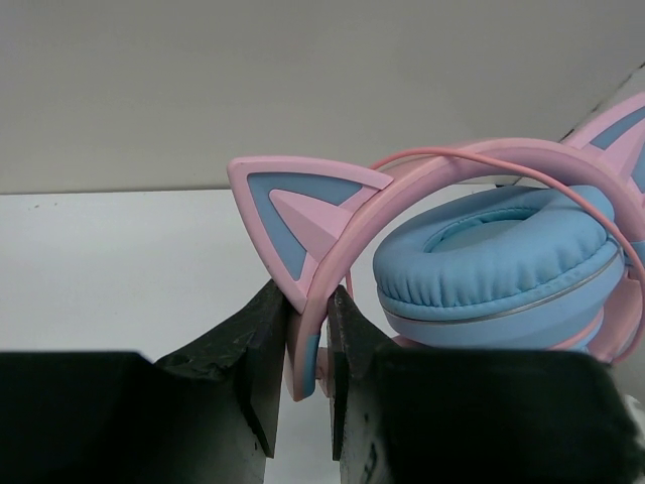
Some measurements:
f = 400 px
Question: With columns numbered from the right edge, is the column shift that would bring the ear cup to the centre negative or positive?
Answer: positive

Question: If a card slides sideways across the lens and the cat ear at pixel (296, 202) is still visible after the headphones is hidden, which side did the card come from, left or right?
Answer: right

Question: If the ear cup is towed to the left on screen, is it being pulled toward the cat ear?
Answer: yes

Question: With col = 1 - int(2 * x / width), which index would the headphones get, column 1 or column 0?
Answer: column 0

